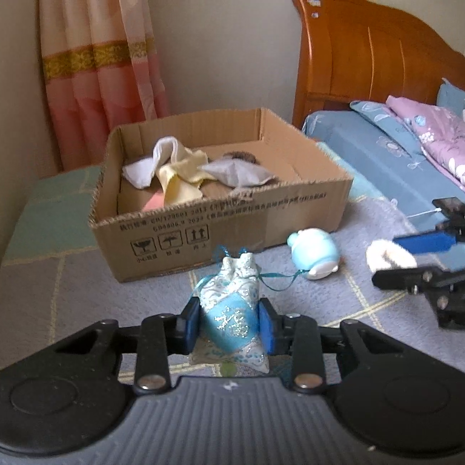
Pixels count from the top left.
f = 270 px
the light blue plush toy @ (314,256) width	45 millimeters
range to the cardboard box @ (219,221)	233 millimeters
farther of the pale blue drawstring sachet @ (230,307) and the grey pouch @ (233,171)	The grey pouch
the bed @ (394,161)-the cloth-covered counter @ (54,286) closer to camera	The cloth-covered counter
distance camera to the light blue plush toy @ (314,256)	233 millimeters
